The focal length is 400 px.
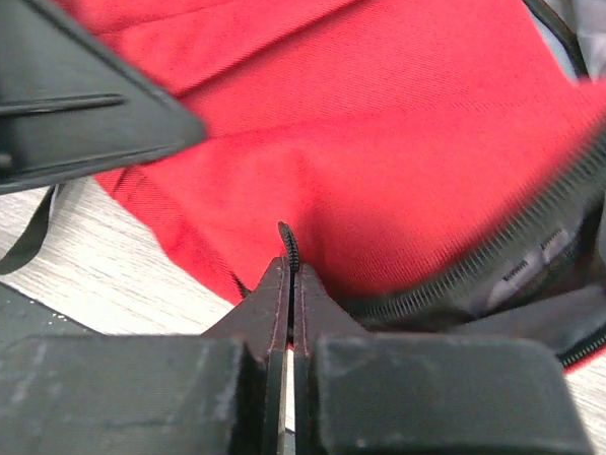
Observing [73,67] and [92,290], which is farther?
[92,290]

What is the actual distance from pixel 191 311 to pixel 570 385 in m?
0.245

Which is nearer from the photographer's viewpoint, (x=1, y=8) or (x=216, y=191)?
(x=1, y=8)

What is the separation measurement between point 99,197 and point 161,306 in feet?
0.326

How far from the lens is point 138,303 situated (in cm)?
28.8

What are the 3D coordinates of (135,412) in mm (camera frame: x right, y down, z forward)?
(-13, 14, 31)

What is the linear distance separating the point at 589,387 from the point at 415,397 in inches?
10.64

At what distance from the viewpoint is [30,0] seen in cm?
11.8

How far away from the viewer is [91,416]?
3.1cm

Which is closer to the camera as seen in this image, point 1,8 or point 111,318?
point 1,8

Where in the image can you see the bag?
(380, 133)

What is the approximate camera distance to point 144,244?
0.961ft

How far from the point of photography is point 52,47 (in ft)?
0.414

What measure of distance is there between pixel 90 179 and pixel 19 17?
0.208 meters

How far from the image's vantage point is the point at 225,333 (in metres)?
0.080

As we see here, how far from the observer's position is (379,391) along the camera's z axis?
0.032 meters

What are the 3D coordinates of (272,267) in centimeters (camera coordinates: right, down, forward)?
(-1.0, 1.4, 13.7)

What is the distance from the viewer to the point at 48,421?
0.030 metres
